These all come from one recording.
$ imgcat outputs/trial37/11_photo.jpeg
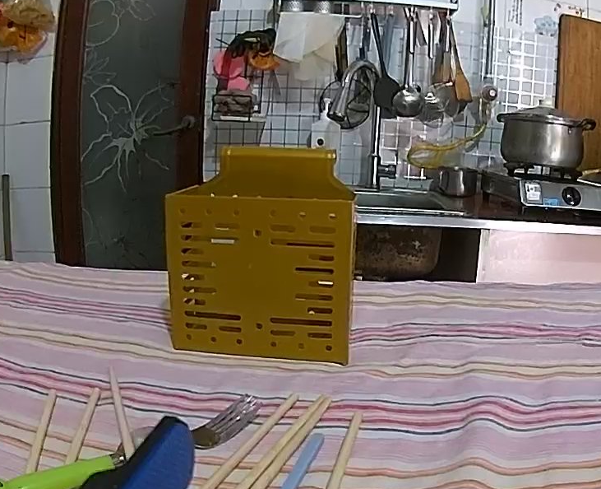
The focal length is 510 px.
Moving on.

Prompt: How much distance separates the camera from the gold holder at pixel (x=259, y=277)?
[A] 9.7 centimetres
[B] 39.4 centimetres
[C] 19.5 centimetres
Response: B

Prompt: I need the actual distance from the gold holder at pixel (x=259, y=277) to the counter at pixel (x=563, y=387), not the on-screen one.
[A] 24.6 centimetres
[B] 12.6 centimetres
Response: A

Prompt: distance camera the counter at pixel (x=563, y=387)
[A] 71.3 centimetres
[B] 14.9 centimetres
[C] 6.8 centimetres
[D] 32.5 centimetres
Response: D

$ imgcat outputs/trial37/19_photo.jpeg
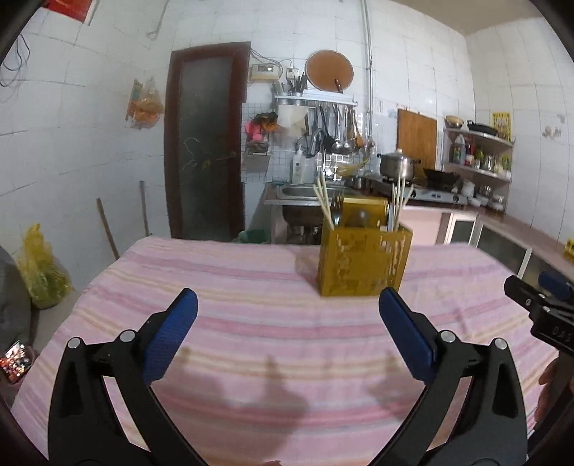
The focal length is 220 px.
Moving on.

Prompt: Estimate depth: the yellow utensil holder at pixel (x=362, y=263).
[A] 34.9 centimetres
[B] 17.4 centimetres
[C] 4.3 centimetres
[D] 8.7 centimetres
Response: A

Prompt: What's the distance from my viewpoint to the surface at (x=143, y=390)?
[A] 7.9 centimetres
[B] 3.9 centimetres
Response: B

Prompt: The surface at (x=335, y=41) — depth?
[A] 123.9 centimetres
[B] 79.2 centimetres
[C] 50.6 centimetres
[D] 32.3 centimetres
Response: A

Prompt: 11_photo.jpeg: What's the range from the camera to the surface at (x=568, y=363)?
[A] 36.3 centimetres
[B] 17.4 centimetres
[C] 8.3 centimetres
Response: A

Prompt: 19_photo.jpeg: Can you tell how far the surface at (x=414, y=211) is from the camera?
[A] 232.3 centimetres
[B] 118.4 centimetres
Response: B

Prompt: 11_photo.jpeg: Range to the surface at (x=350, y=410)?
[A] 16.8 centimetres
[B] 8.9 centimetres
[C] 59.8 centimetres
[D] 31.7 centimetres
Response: D

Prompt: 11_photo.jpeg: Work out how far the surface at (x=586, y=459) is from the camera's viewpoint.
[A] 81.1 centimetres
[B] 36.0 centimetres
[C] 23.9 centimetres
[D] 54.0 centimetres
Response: C

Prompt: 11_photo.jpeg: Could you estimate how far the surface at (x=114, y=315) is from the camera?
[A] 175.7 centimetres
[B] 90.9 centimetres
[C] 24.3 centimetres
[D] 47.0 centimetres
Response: D

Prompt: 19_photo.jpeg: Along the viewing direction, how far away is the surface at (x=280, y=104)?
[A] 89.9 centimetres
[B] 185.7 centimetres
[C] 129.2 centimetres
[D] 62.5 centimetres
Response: C

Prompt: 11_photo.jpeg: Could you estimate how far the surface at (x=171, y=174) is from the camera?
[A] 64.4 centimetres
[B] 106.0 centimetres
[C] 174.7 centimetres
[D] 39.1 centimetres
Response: C

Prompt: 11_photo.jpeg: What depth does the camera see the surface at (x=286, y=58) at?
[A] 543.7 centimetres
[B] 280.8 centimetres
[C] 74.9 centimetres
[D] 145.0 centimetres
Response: D

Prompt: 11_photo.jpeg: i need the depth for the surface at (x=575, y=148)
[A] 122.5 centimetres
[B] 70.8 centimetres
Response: A

